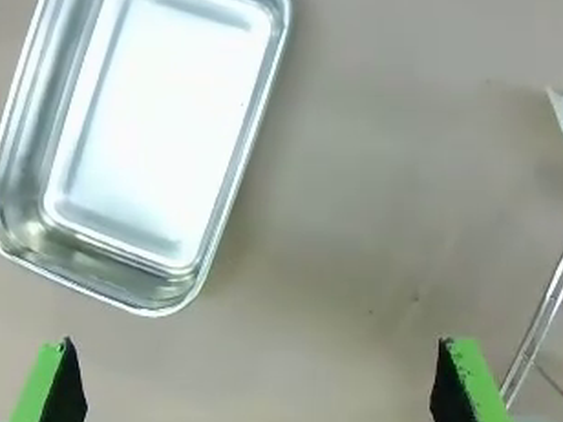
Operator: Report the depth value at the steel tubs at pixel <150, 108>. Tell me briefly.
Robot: 36.3 cm, roughly.
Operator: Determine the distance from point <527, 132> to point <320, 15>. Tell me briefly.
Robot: It comes to 13.3 cm.
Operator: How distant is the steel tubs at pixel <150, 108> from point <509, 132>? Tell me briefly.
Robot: Roughly 20.1 cm in a straight line.
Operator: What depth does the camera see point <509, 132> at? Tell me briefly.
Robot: That's 35.2 cm.
